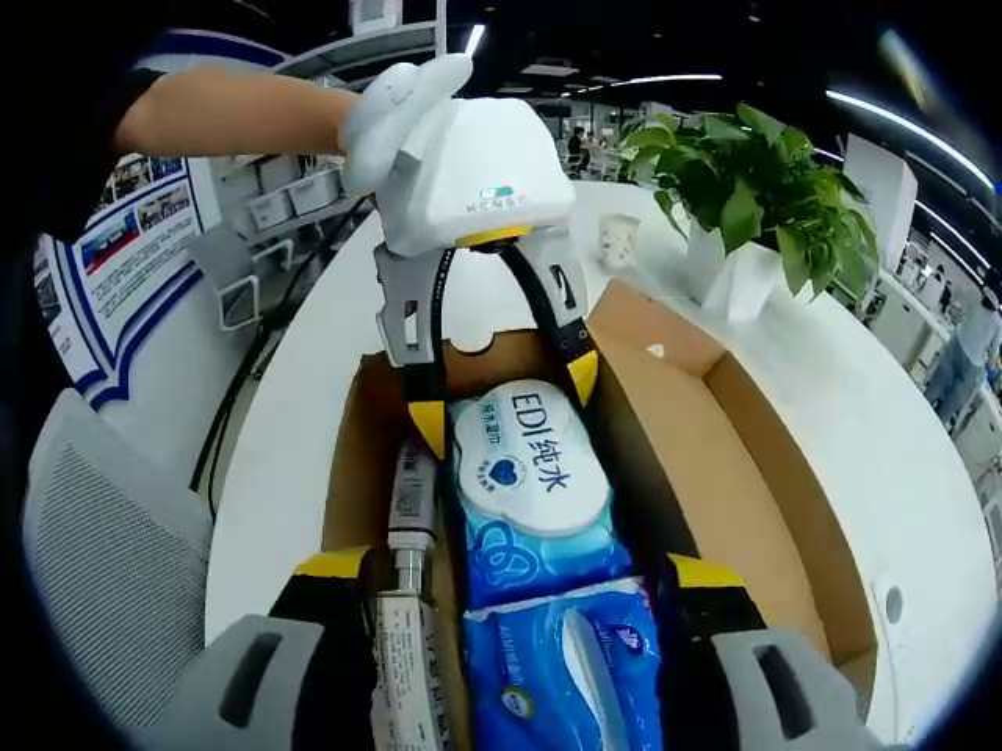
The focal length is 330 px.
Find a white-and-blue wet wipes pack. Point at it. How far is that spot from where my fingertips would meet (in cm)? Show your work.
Where the fingertips would meet: pixel (545, 537), depth ≈ 12.8 cm
White-and-blue wet wipes pack: pixel (534, 492), depth ≈ 15.6 cm
Forward = object depth - fingertip depth = 15.6 - 12.8 = 2.8 cm
Right of the fingertips ≈ -0.3 cm
Down from the fingertips ≈ -1.2 cm
Distance = √(forward² + right² + down²) = √(2.8² + (-0.3)² + (-1.2)²) = 3.1 cm
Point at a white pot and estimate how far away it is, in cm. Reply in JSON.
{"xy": [731, 285], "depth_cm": 35.7}
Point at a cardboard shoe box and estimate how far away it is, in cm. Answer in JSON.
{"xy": [677, 501], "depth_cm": 12.7}
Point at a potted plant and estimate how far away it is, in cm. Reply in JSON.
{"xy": [749, 183], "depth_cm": 23.6}
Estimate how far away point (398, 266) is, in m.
0.142
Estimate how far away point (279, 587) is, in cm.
16.7
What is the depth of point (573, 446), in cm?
17.8
